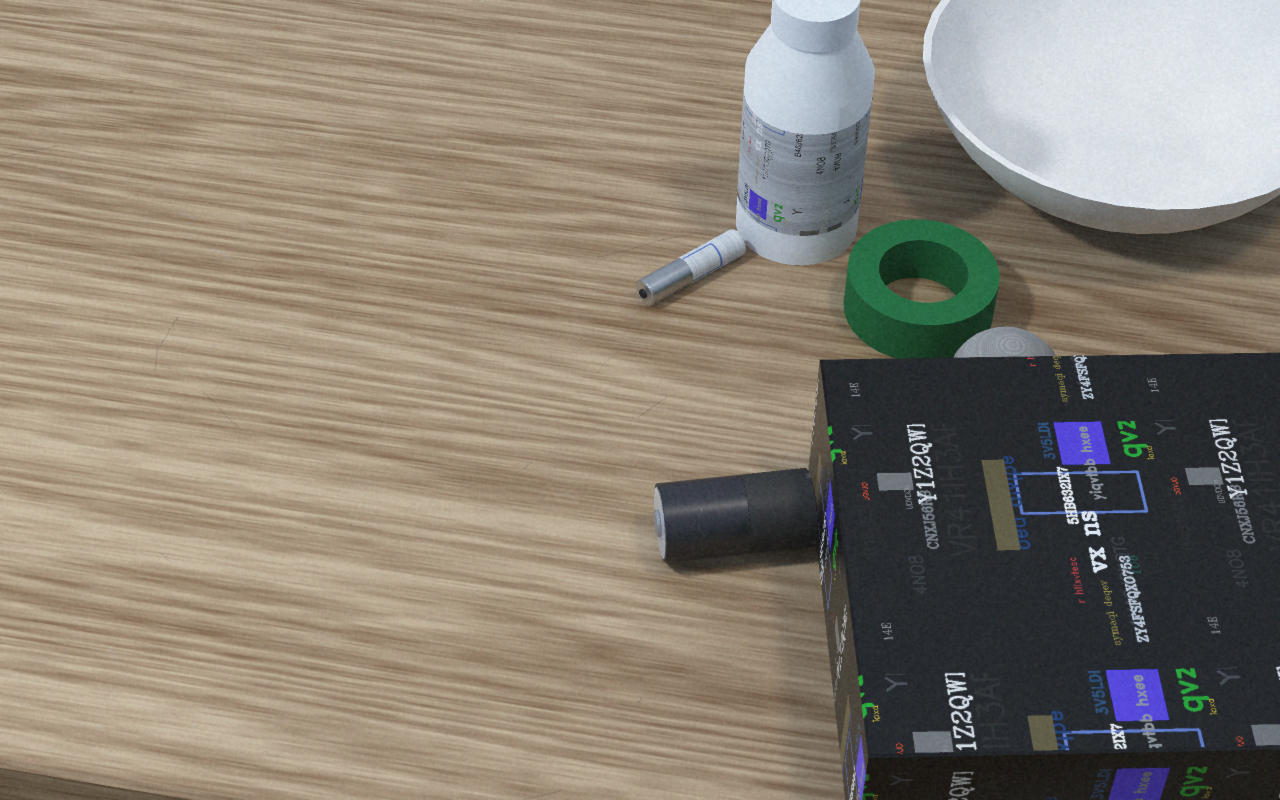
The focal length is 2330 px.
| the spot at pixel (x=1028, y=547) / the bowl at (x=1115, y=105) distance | 28.1 cm |
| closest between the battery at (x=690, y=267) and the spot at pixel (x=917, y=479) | the spot at pixel (x=917, y=479) |
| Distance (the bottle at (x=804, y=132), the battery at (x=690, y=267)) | 6.8 cm |
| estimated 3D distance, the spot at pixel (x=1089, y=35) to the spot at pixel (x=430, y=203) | 27.3 cm |
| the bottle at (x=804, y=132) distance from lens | 81.2 cm |
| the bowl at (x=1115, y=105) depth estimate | 91.7 cm |
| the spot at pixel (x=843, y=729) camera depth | 70.3 cm |
